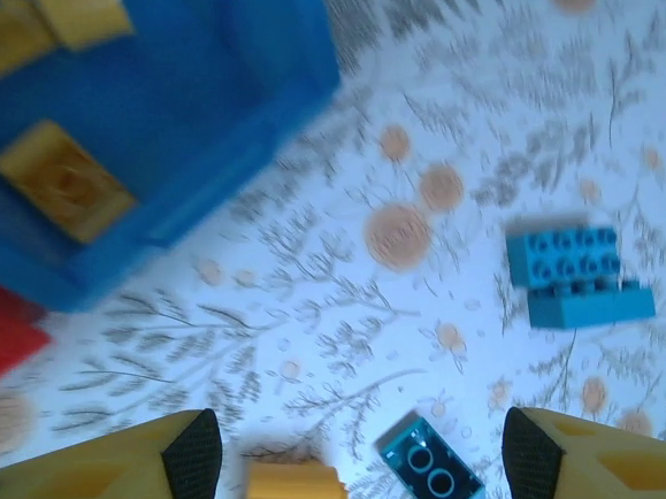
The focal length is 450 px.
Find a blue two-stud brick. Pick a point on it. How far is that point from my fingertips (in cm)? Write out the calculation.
Where the fingertips would meet: pixel (361, 430), depth ≈ 9.4 cm
Blue two-stud brick: pixel (444, 486), depth ≈ 22.7 cm
Ahead = object depth - fingertip depth = 22.7 - 9.4 = 13.3 cm
Right of the fingertips ≈ 4.5 cm
Down from the fingertips ≈ 7.8 cm
Distance = √(ahead² + right² + down²) = √(13.3² + 4.5² + 7.8²) = 16.1 cm
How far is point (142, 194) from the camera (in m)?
0.23
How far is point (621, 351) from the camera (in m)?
0.29
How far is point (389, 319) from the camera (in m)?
0.26
